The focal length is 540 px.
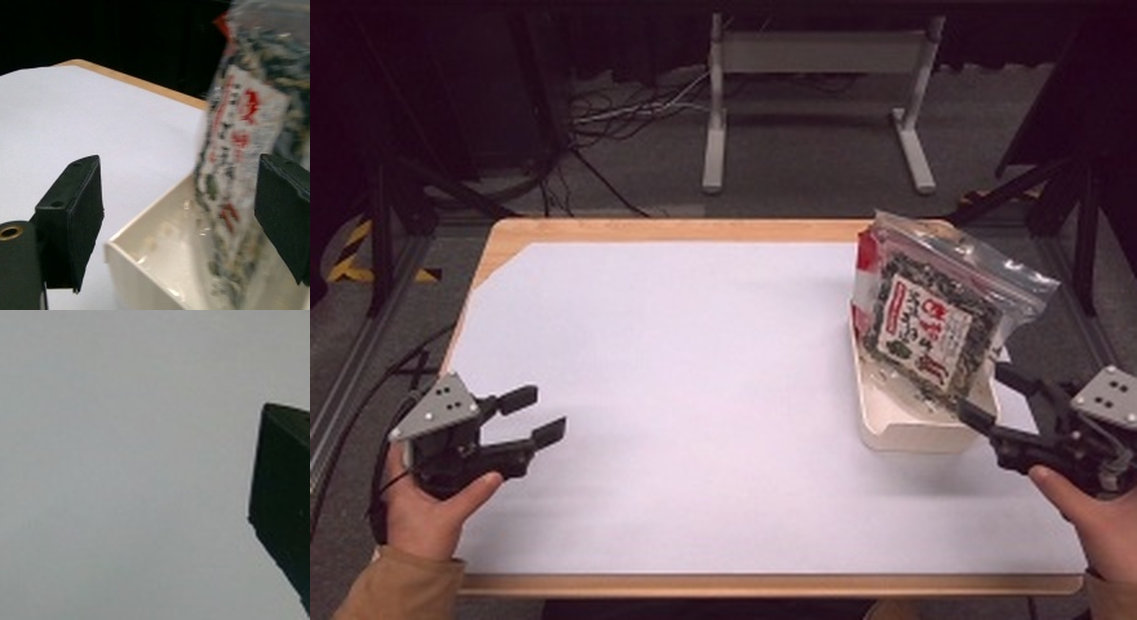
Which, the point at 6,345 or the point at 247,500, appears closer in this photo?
the point at 247,500

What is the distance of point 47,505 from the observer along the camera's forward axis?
0.796 ft

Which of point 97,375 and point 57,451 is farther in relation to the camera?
point 97,375

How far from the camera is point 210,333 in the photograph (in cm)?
36.9

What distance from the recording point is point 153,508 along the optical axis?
0.253 meters

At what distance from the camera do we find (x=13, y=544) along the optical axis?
22.4 centimetres

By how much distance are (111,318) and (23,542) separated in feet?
0.638

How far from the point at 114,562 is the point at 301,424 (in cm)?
14.0

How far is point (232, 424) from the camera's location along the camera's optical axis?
0.305 m

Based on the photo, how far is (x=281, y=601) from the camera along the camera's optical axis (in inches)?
9.02

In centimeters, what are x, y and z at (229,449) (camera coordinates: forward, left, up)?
(29.0, -3.9, 0.8)

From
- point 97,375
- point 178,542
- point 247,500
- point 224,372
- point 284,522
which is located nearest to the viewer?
point 284,522

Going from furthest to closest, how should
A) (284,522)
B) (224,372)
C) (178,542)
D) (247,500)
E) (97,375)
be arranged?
1. (224,372)
2. (97,375)
3. (247,500)
4. (178,542)
5. (284,522)

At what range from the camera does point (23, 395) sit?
29.5cm

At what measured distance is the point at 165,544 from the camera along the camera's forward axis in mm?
239

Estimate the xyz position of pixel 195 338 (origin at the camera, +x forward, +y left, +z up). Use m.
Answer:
(0.362, -0.026, 0.084)

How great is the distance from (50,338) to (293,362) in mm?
158

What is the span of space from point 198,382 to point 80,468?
0.104 meters

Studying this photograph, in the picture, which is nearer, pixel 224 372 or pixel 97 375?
pixel 97 375

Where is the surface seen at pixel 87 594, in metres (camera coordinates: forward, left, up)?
(0.215, 0.028, -0.052)

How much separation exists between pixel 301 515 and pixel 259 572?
14.6 centimetres

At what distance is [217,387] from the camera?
327 mm

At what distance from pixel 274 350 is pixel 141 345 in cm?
8.9
